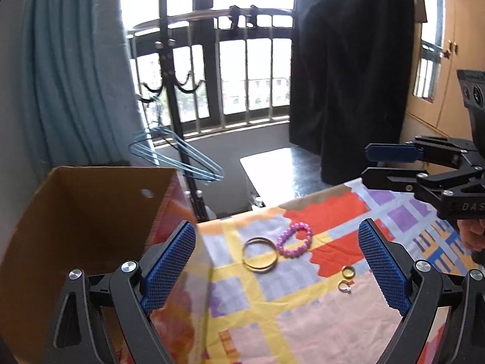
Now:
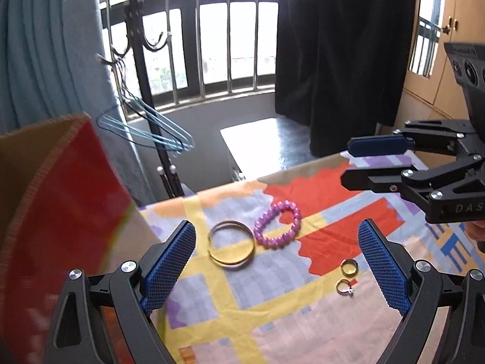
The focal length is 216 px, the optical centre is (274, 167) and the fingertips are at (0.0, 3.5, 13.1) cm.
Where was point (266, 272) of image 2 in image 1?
[285, 274]
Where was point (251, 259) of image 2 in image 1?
[274, 265]
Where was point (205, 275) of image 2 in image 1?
[240, 277]
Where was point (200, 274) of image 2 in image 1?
[236, 276]
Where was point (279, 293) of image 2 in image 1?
[295, 289]
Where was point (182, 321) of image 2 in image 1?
[221, 312]
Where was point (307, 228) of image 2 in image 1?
[317, 242]
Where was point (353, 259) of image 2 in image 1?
[351, 265]
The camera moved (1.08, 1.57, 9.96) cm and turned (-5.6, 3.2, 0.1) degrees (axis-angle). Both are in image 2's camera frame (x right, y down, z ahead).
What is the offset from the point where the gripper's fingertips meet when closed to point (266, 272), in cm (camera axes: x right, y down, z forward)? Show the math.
Match in image 1: (285, 274)
Lens distortion: too large to triangulate
Estimated depth ≈ 24.3 cm
Right of the camera ≈ -1.0 cm
Down from the camera ≈ 12.9 cm
Offset = (right, down, depth) - fingertips = (-1.0, 12.9, 24.3) - (0.0, 3.5, 13.1) = (-1.0, 9.4, 11.2) cm
Between the fingers? no
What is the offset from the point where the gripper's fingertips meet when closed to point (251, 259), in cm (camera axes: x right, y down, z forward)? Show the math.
Match in image 1: (274, 265)
Lens distortion: too large to triangulate
Estimated depth ≈ 25.4 cm
Right of the camera ≈ -2.9 cm
Down from the camera ≈ 11.6 cm
Offset = (right, down, depth) - fingertips = (-2.9, 11.6, 25.4) - (0.0, 3.5, 13.1) = (-2.9, 8.1, 12.3) cm
Between the fingers? no
